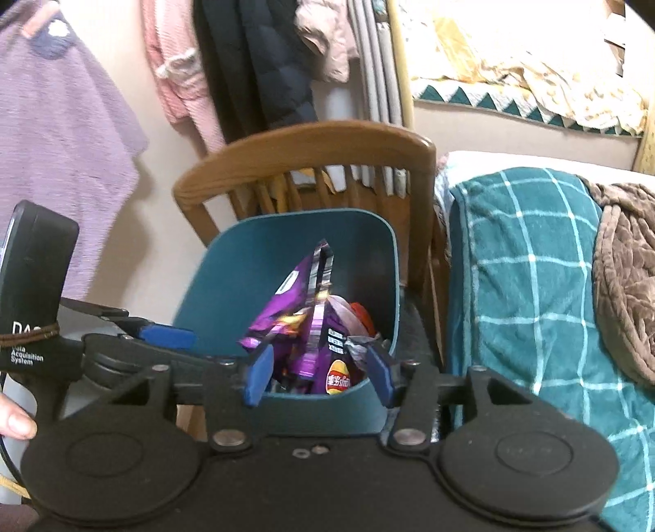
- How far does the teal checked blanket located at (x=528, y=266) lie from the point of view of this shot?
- 38.5 cm.
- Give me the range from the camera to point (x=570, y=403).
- 28.2 cm.
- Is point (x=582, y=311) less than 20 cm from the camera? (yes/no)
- No.
